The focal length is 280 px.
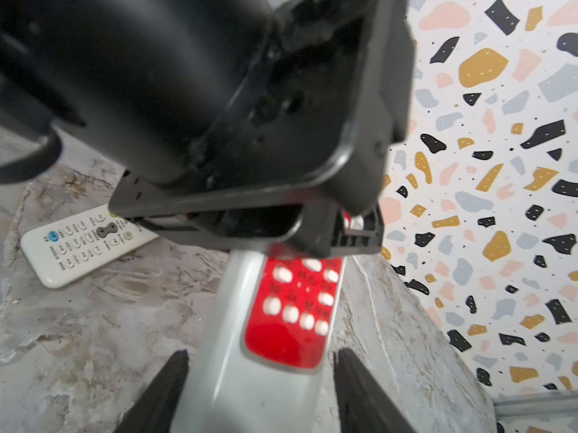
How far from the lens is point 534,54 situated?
0.48 m

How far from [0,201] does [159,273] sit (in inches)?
5.73

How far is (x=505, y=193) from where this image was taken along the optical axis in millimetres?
565

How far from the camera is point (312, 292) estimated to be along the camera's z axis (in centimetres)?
10.1

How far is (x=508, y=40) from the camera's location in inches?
19.02

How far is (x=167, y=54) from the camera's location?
4.7 cm

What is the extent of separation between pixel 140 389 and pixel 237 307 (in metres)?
0.22

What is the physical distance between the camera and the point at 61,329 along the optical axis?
0.21 metres

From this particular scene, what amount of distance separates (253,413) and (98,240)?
0.23 metres

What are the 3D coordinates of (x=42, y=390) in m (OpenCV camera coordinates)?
(-0.177, 0.117, 0.190)

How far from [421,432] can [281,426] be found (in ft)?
1.62

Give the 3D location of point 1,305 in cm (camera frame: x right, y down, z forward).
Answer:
(-21.4, 6.2, 19.2)

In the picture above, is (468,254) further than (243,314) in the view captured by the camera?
Yes

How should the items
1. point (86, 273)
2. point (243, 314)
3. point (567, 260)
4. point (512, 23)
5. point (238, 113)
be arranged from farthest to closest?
1. point (567, 260)
2. point (512, 23)
3. point (86, 273)
4. point (243, 314)
5. point (238, 113)

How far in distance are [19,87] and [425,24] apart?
0.63 meters

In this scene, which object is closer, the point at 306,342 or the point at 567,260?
the point at 306,342

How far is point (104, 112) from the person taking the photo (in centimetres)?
4.9

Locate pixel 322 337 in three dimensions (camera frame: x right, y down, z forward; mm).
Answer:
(11, 40, 103)

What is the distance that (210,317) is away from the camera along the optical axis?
0.08 metres

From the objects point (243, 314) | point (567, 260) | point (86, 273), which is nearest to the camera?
point (243, 314)

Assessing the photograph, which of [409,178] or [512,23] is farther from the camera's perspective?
[409,178]

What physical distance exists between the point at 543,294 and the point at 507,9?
1.608 feet

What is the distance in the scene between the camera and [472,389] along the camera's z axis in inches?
25.83
